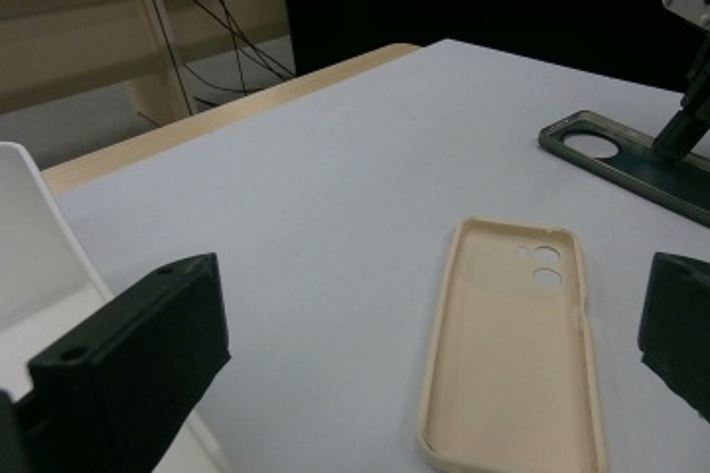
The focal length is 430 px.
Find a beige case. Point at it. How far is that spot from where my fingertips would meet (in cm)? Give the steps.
Where the fingertips would meet: at (437, 261), depth ≈ 11.2 cm
Beige case: at (509, 418), depth ≈ 20.5 cm
Forward = object depth − fingertip depth = 20.5 − 11.2 = 9.3 cm
Right of the fingertips ≈ 4.4 cm
Down from the fingertips ≈ 8.2 cm
Distance = √(forward² + right² + down²) = √(9.3² + 4.4² + 8.2²) = 13.2 cm
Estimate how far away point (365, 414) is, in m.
0.207
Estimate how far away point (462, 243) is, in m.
0.300
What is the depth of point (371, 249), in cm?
30.0
